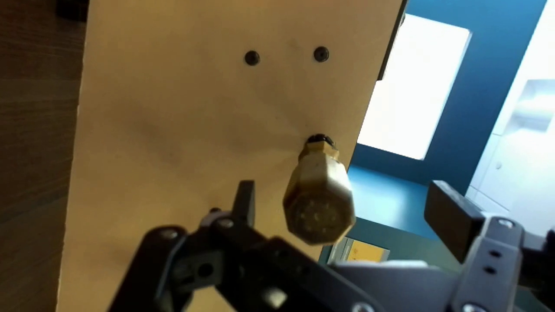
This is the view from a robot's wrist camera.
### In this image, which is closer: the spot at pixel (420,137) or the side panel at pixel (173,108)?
side panel at pixel (173,108)

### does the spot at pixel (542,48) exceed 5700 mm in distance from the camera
No.

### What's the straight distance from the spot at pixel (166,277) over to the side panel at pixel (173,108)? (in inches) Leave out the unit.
10.4

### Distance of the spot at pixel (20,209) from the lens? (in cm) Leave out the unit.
101.4

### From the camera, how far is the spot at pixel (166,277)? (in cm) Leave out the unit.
8.8

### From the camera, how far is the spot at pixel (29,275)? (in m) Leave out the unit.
1.127

